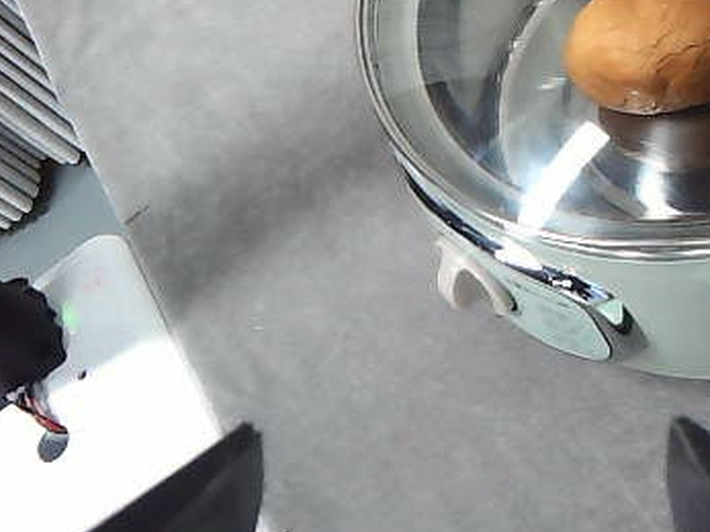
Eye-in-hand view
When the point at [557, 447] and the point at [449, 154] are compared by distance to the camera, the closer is the point at [449, 154].
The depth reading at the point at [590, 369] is 15.7 in.
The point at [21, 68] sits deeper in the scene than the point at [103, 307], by 45.4 in.
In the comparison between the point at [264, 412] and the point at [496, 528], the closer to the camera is the point at [496, 528].
